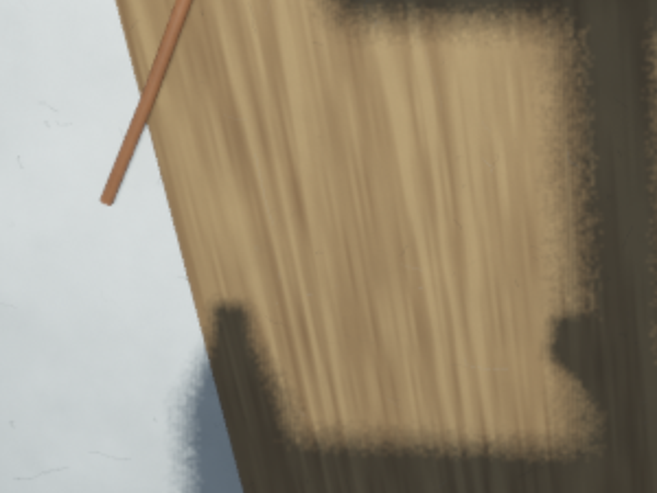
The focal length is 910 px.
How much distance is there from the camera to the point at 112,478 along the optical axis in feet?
1.315

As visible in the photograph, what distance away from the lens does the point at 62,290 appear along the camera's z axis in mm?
365

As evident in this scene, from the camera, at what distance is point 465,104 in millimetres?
314

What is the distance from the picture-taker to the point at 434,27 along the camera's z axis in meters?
0.306

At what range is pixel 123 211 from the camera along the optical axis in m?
0.348

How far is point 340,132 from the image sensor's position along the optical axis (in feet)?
1.062

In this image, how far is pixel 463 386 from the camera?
35.9 centimetres
